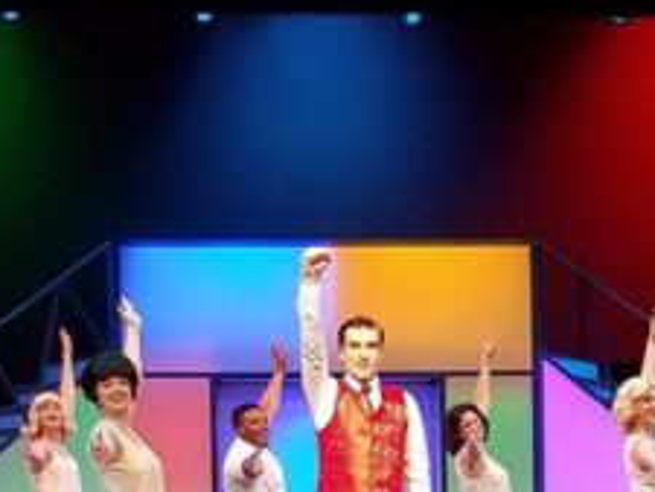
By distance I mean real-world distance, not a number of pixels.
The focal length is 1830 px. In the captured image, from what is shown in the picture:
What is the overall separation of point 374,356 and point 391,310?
17.1 ft

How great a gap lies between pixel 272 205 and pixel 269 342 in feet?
8.51

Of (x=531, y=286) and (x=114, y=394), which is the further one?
(x=531, y=286)

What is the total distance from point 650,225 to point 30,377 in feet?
15.9

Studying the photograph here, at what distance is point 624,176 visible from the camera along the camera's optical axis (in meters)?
14.1

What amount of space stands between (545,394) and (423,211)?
9.26ft

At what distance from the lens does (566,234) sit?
14.0 m

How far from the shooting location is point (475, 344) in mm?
11629

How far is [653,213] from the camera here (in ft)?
46.2

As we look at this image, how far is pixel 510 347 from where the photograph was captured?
11.6m

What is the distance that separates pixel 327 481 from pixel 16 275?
7650 millimetres

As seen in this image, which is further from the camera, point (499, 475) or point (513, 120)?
point (513, 120)

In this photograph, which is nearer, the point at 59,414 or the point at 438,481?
the point at 59,414

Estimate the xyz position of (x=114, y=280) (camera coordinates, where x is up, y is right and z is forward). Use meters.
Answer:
(-0.22, -1.32, 11.38)

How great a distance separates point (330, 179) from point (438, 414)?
2935 mm

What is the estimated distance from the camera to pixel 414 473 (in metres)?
7.06

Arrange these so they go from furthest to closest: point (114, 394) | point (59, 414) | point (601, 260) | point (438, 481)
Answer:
1. point (601, 260)
2. point (438, 481)
3. point (59, 414)
4. point (114, 394)

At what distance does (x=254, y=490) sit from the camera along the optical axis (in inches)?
344

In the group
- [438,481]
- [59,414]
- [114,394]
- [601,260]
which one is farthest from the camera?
[601,260]

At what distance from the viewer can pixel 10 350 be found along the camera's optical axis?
13466 mm

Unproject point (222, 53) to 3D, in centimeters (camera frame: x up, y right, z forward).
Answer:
(146, -80, 1399)

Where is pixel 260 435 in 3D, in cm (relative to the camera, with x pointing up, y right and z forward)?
(-85, -30, 816)

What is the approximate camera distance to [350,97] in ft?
45.9
